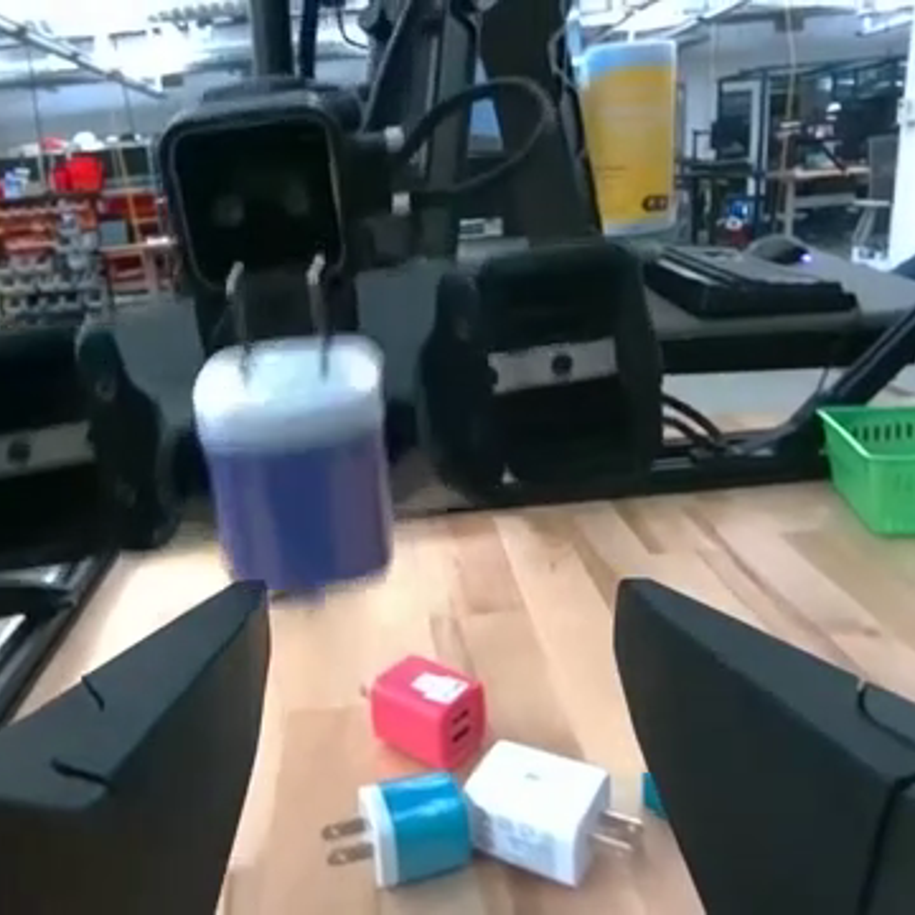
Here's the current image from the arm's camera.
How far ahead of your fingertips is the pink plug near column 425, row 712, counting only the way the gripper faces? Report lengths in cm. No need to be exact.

19

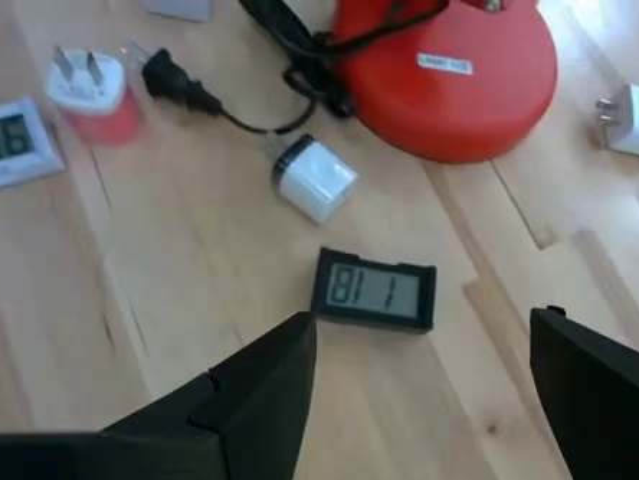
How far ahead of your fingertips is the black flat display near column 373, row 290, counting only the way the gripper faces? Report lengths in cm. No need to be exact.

13

